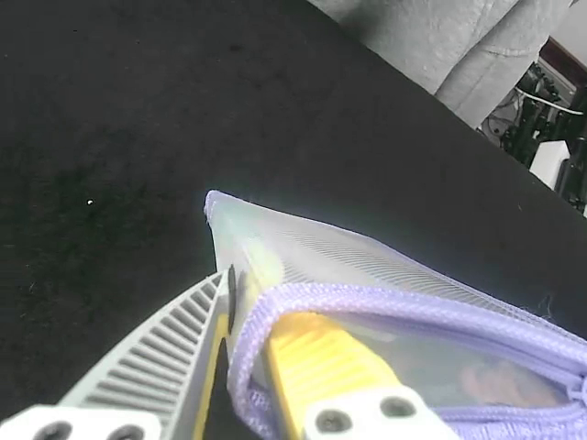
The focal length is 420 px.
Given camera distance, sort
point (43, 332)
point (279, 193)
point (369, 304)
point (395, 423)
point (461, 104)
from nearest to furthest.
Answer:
point (395, 423), point (369, 304), point (43, 332), point (279, 193), point (461, 104)

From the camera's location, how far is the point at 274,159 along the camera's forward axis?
0.321 meters

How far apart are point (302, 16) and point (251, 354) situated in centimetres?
33.9

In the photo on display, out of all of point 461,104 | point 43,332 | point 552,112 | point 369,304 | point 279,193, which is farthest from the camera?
point 552,112

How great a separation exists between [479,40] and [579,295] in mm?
240

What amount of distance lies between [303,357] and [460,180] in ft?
1.033

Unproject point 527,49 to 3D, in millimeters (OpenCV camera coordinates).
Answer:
(211, -144, 361)

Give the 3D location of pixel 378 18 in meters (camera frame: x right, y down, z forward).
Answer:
(0.086, -0.178, 0.380)

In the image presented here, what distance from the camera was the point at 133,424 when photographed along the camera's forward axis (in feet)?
0.236

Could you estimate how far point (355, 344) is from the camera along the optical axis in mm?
98

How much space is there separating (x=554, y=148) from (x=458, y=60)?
1.602 m

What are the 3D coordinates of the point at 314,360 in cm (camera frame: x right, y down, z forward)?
(0.7, 3.3, 9.4)

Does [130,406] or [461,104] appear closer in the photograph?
[130,406]

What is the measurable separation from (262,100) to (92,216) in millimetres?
155

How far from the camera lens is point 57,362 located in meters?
0.247

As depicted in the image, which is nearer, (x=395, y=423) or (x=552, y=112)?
(x=395, y=423)

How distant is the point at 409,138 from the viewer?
363 mm

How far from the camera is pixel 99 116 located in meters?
0.294

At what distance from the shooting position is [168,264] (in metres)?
0.278

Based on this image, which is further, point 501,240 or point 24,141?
point 501,240

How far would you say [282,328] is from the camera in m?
0.106

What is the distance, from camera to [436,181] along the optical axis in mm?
357
